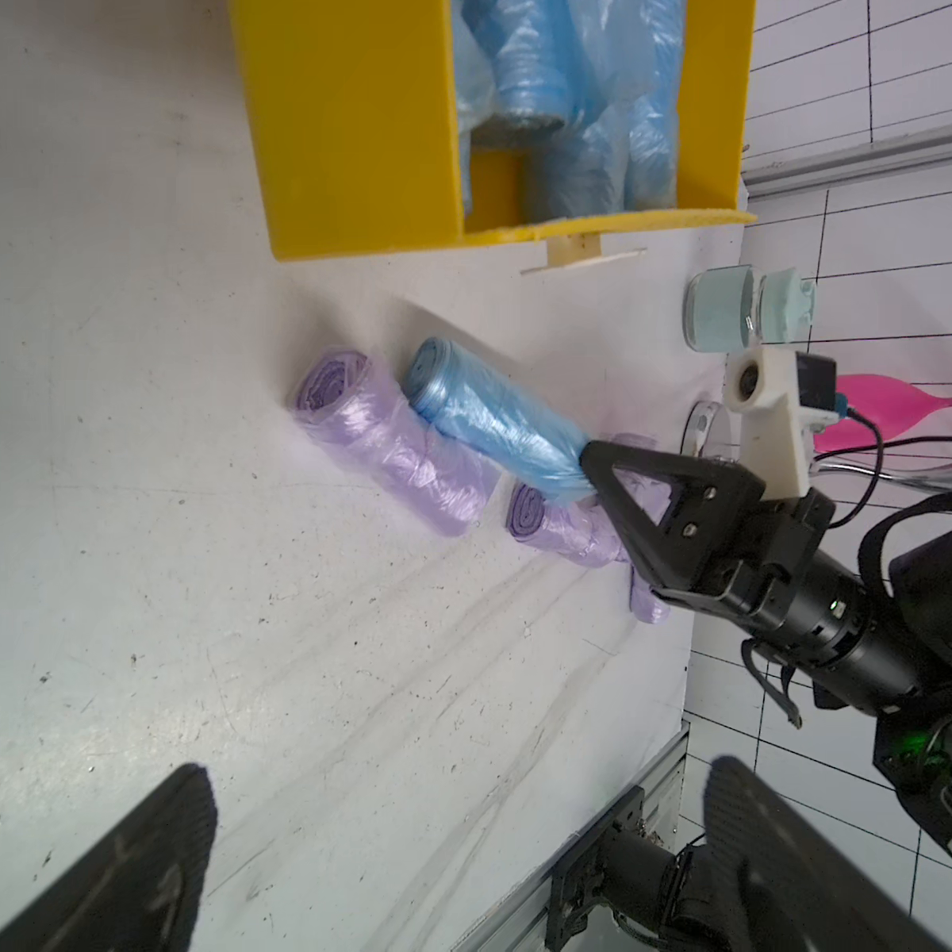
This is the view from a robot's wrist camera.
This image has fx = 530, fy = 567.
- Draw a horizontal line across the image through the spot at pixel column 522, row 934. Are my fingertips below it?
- no
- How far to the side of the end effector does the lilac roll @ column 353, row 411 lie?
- left: 3.4 centimeters
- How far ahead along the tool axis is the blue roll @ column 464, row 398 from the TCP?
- approx. 16.6 centimeters
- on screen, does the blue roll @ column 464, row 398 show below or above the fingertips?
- above
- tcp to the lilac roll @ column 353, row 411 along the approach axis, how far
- approx. 12.8 centimeters
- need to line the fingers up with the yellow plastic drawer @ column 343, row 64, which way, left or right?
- left
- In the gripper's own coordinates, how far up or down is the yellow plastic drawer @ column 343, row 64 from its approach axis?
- up: 10.6 centimeters
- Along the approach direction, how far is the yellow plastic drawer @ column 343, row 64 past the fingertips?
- approx. 5.3 centimeters
